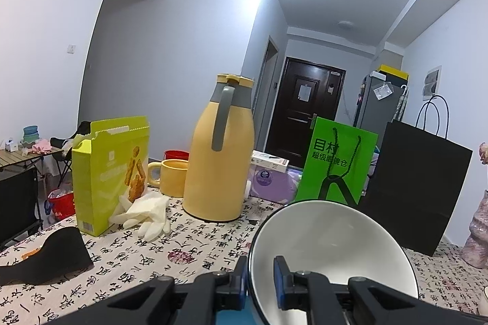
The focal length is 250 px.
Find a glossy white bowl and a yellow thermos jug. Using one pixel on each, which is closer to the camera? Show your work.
Glossy white bowl: at (330, 238), depth ≈ 18.6 cm
Yellow thermos jug: at (223, 141), depth ≈ 49.3 cm
Comparison: 18.6 < 49.3
Closer: glossy white bowl
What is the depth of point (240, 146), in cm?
53.2
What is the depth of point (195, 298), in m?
0.083
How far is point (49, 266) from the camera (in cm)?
27.1
